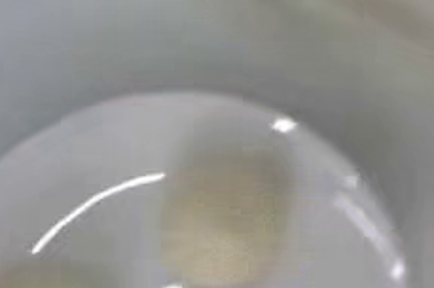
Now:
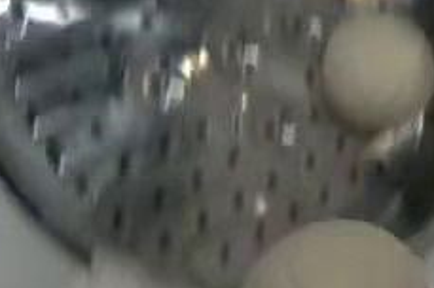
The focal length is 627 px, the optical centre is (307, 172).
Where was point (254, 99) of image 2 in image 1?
out of view
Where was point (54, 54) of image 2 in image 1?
out of view
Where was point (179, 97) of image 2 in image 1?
out of view
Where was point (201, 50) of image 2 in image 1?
out of view
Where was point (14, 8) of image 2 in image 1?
out of view
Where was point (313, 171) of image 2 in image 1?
out of view
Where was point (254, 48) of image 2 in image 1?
out of view
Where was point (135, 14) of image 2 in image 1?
out of view
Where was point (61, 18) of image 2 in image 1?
out of view
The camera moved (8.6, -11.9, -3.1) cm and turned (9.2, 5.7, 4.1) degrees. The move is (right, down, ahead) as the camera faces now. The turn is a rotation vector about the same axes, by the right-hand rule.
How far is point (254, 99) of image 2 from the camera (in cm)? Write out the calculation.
In image 1: out of view, so can't triangulate
Depth: about 38.1 cm
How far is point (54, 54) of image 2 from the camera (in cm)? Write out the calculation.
In image 1: out of view, so can't triangulate
Depth: about 33.3 cm
